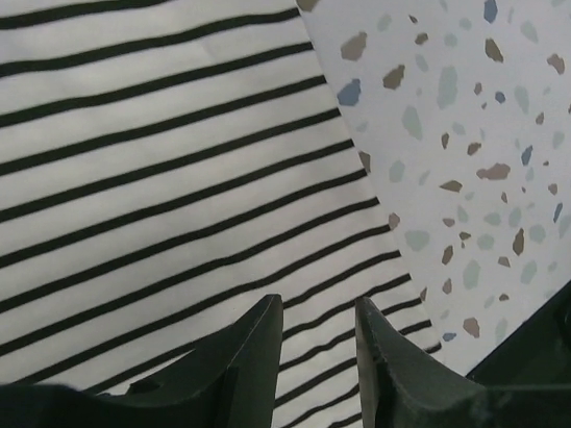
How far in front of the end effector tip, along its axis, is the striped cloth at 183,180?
The striped cloth at 183,180 is 0.078 m ahead.
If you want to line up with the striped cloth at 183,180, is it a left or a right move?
Looks like left.
